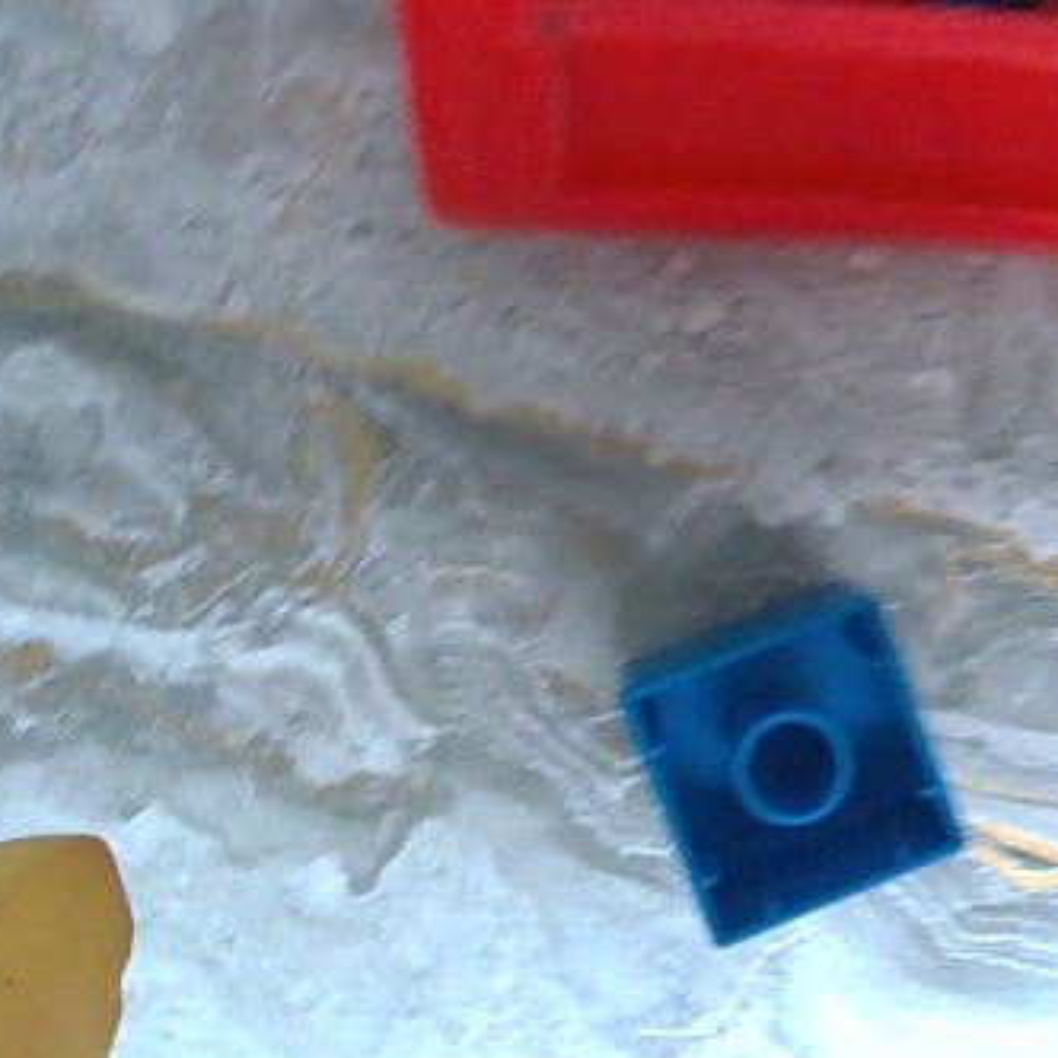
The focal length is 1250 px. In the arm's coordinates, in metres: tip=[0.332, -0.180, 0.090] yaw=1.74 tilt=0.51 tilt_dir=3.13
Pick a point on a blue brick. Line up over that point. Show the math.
Blue brick: pixel (788, 763)
Spot straight below the gripper: (676, 752)
Gap right in the picture ≈ 0.012 m
Gap up in the picture ≈ 0.000 m
Picture right, in the arm's axes = (cos(yaw), sin(yaw)) = (cos(1.74), sin(1.74)) = (-0.168, 0.986)
Picture up, in the arm's axes = (-sin(yaw), cos(yaw)) = (-0.986, -0.168)
Move = gap right × picture right + gap up × picture up = 0.012 × (-0.168, 0.986) + 0.000 × (-0.986, -0.168) = (-0.002, 0.012) m
Goal = tip + move = (0.332, -0.180) + (-0.002, 0.012) = (0.330, -0.168) m
Distance to move = √((-0.002)² + 0.012²) = 0.012 m
Already lined up (within 0.02 m)? 0.012 < 0.02, so yes
